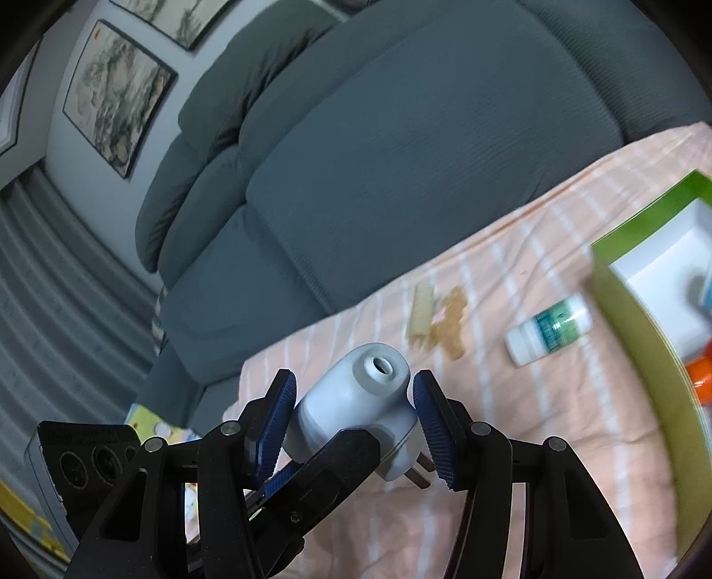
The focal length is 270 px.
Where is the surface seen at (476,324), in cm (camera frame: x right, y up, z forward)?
(15.3, -2.4, 31.7)

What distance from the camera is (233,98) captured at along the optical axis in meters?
0.533

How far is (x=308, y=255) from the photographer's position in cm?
53.1

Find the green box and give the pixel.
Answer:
(624,320)

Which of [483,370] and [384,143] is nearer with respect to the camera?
[483,370]

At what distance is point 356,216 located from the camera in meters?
0.450

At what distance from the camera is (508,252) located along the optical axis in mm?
341

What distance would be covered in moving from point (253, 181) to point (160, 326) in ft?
3.048

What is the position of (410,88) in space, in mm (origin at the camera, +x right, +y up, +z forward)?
(87, 328, 316)

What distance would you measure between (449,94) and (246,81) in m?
0.542

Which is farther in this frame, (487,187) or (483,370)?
(487,187)

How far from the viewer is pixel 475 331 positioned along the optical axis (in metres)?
0.311

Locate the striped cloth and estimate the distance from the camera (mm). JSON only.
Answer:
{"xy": [519, 405], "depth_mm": 211}

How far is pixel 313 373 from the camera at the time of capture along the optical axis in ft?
1.655

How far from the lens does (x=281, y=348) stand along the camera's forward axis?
1.938 ft

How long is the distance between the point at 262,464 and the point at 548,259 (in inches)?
14.16

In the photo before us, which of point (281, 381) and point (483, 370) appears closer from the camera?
point (281, 381)

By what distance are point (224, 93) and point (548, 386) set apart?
0.911 m

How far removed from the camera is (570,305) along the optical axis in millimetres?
189
